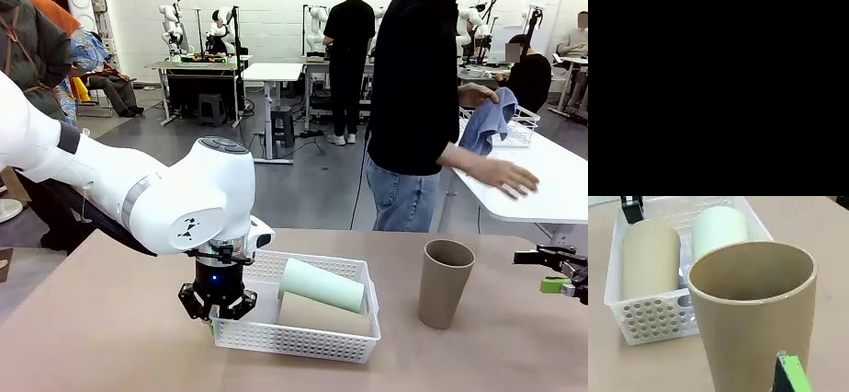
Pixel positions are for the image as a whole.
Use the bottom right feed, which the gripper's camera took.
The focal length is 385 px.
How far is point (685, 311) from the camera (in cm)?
42.6
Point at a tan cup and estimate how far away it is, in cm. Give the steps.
Pixel: (649, 257)
Edge pixels: (622, 259), (679, 259)
Apparent size = 679 - 622 = 57 px
True size ≈ 7.1 cm
Distance from the camera = focal length · true size / apparent size = 385 · 7.1 / 57 = 48.0 cm
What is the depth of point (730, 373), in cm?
24.2
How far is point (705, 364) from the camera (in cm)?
40.3
